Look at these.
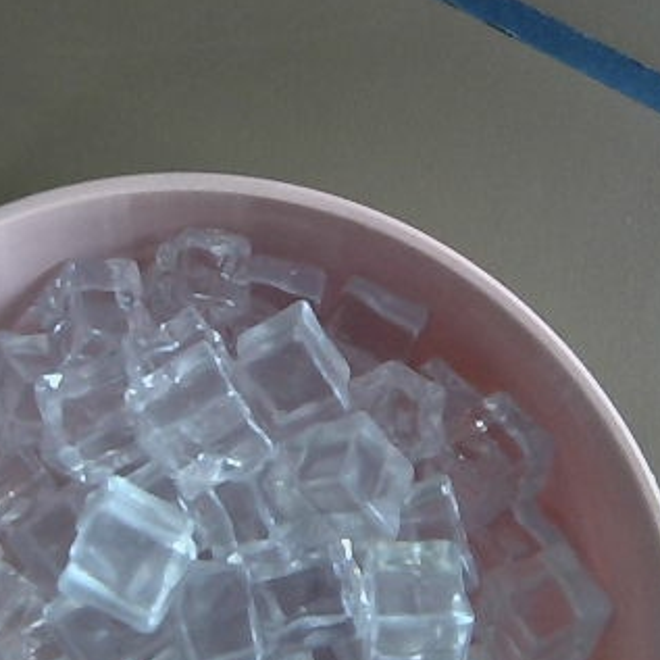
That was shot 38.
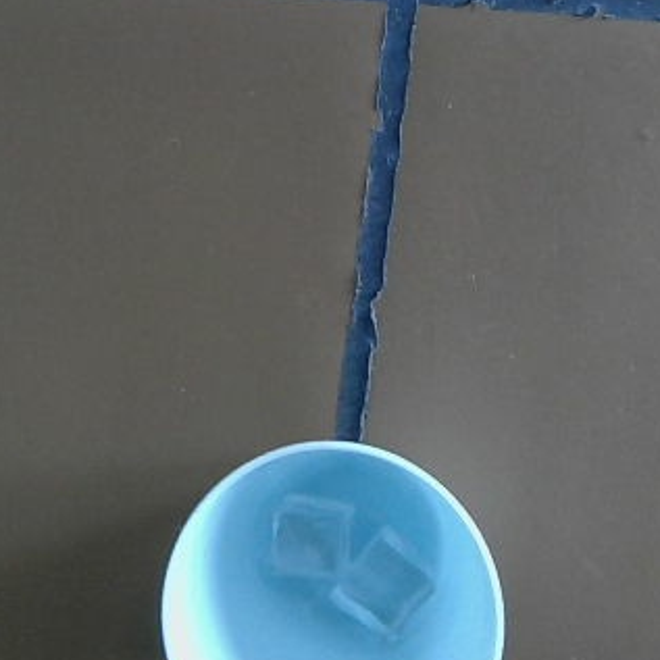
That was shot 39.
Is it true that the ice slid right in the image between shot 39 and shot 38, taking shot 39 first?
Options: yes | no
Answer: no
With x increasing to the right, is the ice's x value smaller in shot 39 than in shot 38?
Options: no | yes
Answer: no
